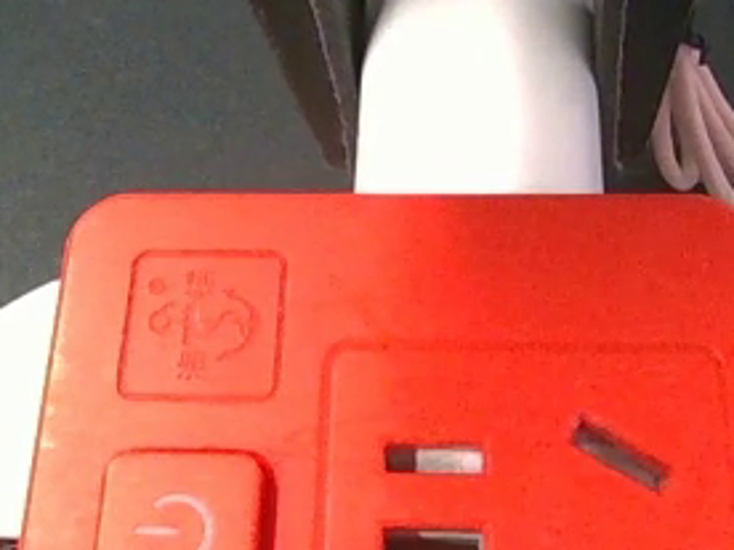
nearest pick (point 275,126, point 370,110) ... Point 370,110.
depth of point 139,484 ... 77 mm.
distance point 139,484 to point 400,479 ... 19 mm.
sensor-to-point 195,49 distance ... 202 mm.
range to point 533,471 ... 79 mm.
point 54,81 depth ... 200 mm.
point 400,479 distance from viewpoint ... 79 mm.
